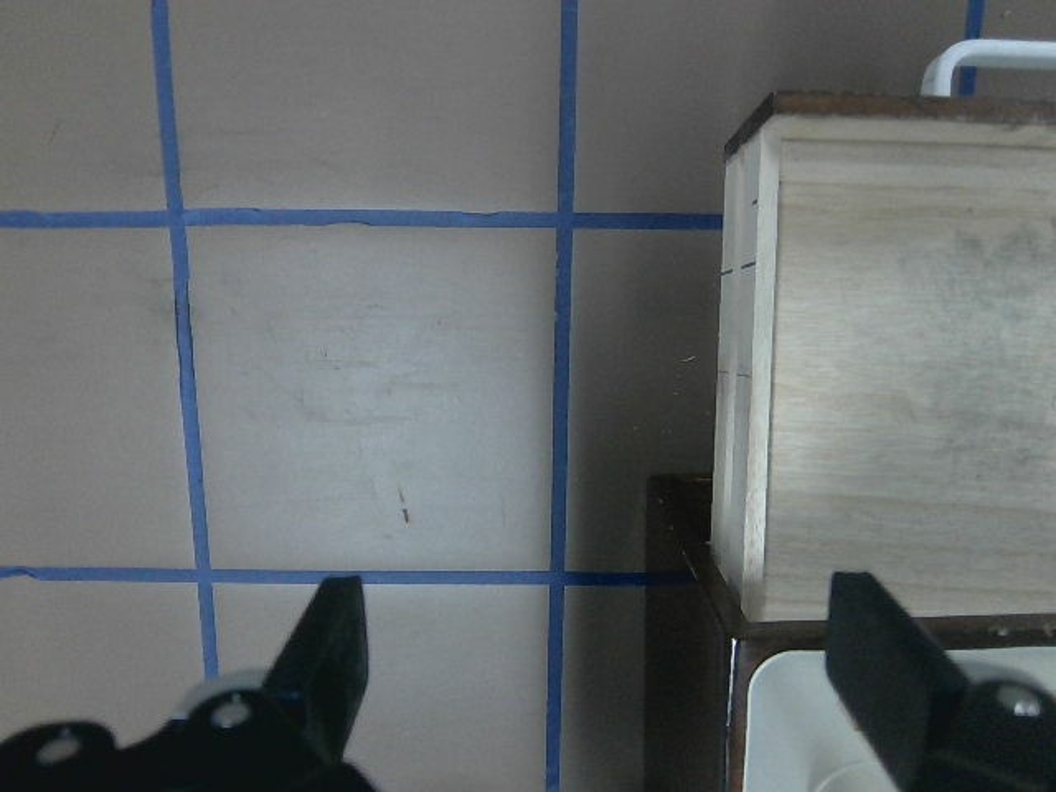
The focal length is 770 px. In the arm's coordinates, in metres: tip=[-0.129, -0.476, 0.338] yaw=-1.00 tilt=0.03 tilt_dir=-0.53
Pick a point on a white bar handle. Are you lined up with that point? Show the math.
White bar handle: pixel (995, 53)
Spot straight below the gripper: (558, 352)
Error right in the image ~ 0.189 m
Error up in the image ~ 0.146 m
Image right, in the arm's axes = (cos(yaw), sin(yaw)) = (cos(-1.00), sin(-1.00)) = (0.540, -0.841)
Image up, in the arm's axes = (-sin(yaw), cos(yaw)) = (0.841, 0.540)
Move = error right * image right + error up * image up = 0.189 * (0.540, -0.841) + 0.146 * (0.841, 0.540) = (0.225, -0.080) m
Target = tip + move = (-0.129, -0.476) + (0.225, -0.080) = (0.096, -0.556) m
Distance to move = sqrt(0.225**2 + (-0.080)**2) = 0.239 m
Lined up (within 0.02 m)? 0.239 >= 0.02, so no
